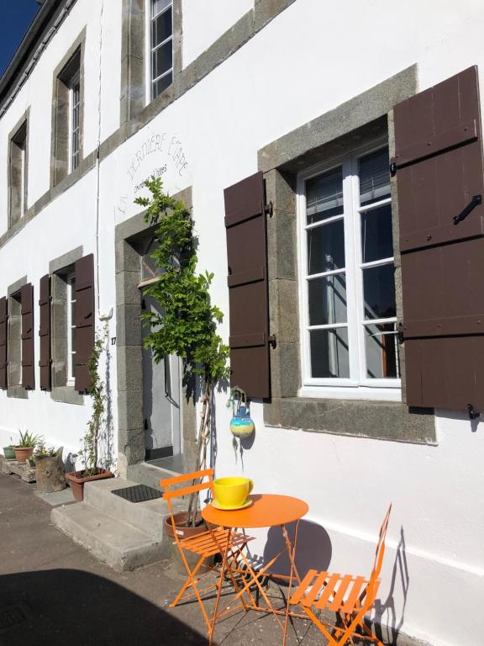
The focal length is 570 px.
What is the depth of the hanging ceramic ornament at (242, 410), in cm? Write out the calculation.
Endpoints: (241, 388), (241, 438)
Actual size: about 34.8 cm
Apparent size = 438 - 388 = 50 px
Depth = focal length * actual size / apparent size = 570 * 34.8 / 50 = 396.7 cm
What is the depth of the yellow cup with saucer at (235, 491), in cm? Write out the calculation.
Endpoints: (212, 489), (252, 489)
Actual size: about 22.0 cm
Apparent size = 252 - 212 = 40 px
Depth = focal length * actual size / apparent size = 570 * 22.0 / 40 = 313.5 cm
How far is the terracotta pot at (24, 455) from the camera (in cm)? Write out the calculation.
Endpoints: (14, 450), (33, 450)
Actual size: about 26.5 cm
Apparent size = 33 - 14 = 19 px
Depth = focal length * actual size / apparent size = 570 * 26.5 / 19 = 795.0 cm
